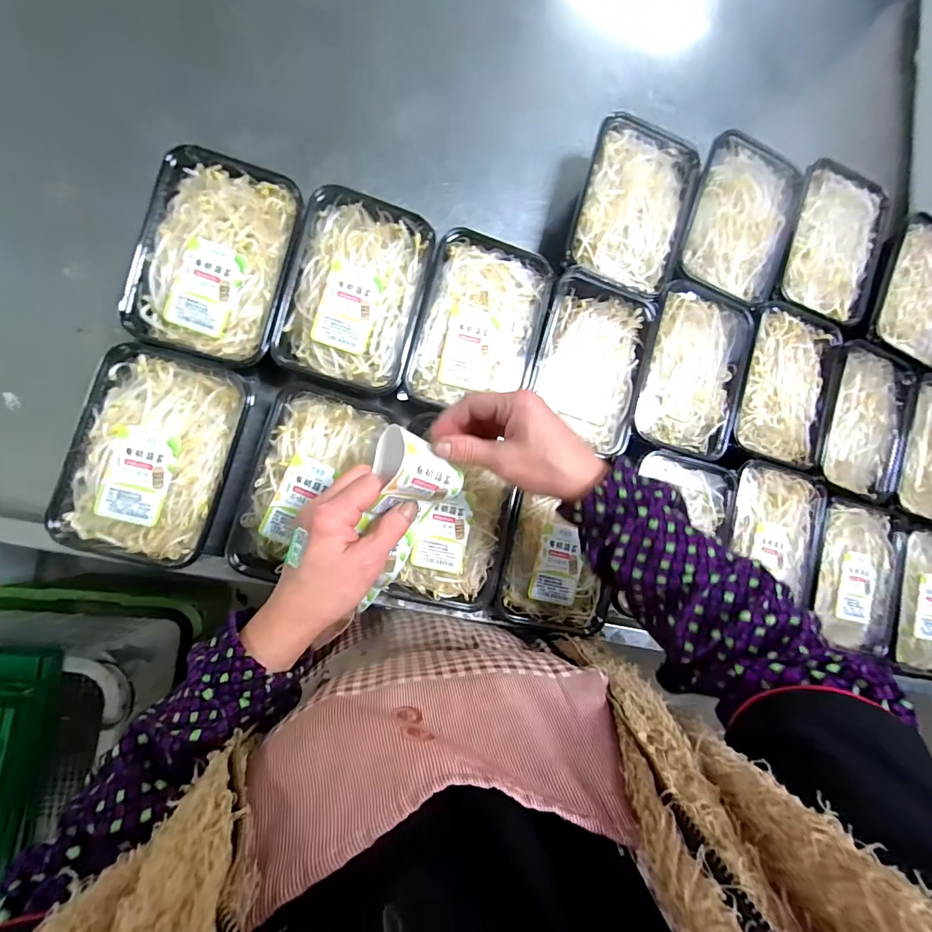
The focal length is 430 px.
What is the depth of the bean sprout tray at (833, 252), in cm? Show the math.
Edge pixels: (852, 171), (818, 314)
Physical span ~ 17.6 cm
Apparent span = sqrt((852 - 818)**2 + (314 - 171)**2) = 147 px
Depth = focal length * physical span / apparent span = 430 * 17.6 / 147 = 51.5 cm
